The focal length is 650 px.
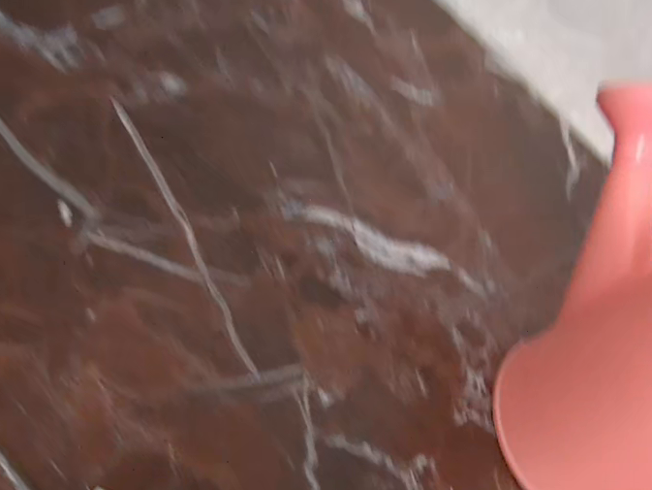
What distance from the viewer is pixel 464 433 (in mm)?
324

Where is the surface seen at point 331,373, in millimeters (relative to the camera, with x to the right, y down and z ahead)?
(3, 59, 310)

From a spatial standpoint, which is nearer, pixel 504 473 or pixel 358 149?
pixel 504 473

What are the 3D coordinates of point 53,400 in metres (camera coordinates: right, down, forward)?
(-0.107, 0.058, 0.256)

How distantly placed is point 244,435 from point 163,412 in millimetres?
36

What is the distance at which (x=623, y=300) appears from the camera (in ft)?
0.923

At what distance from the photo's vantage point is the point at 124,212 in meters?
0.307

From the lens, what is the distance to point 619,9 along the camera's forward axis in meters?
0.453

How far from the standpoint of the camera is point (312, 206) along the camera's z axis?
13.82 inches

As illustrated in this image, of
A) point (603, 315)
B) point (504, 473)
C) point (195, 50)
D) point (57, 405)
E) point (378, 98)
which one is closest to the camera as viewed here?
point (57, 405)

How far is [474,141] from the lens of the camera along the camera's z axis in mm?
427

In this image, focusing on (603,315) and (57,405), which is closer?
(57,405)

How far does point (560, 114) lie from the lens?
491mm

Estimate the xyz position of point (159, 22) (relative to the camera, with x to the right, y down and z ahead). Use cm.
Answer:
(-8.6, -10.5, 36.5)

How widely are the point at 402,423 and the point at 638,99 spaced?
17.5 cm

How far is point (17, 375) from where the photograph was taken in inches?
10.04

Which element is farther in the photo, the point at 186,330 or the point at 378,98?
the point at 378,98

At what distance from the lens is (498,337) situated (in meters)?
0.362

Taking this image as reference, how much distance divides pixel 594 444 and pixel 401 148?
19.4 centimetres

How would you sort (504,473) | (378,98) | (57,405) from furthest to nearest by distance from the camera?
1. (378,98)
2. (504,473)
3. (57,405)

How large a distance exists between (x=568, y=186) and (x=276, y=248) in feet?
0.738

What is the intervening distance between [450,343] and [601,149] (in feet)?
0.770

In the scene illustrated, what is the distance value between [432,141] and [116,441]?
0.826 feet
